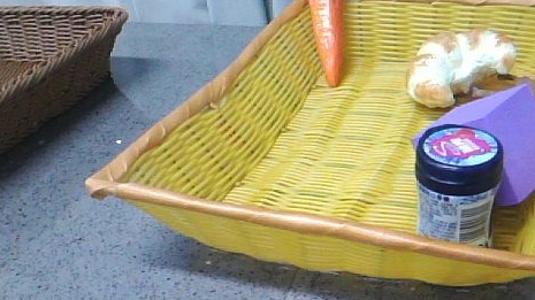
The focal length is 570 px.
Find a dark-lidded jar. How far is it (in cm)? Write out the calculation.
Location: (458, 156)
Opposite edges: (416, 177), (496, 190)
Apparent size = √((496 - 416)² + (190 - 177)²) = 81 px
Actual size ≈ 4.4 cm
Distance = focal length × actual size / apparent size = 570 × 4.4 / 81 = 31.0 cm
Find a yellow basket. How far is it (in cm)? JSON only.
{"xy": [276, 166], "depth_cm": 46.2}
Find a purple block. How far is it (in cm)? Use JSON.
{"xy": [509, 114], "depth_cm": 35.7}
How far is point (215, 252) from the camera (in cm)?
38.9
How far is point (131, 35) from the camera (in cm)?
77.8
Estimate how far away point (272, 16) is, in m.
0.78
